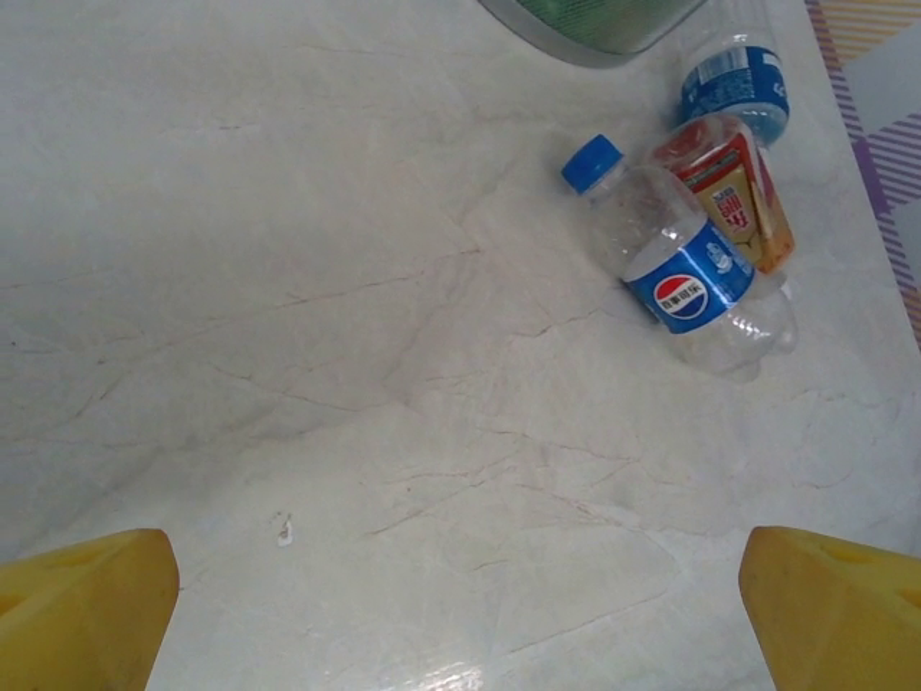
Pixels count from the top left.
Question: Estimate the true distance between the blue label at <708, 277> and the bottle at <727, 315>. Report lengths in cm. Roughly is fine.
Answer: Roughly 3 cm.

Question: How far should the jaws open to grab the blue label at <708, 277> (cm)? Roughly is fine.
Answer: Roughly 5 cm.

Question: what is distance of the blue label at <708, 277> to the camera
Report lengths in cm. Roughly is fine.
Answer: Roughly 29 cm.

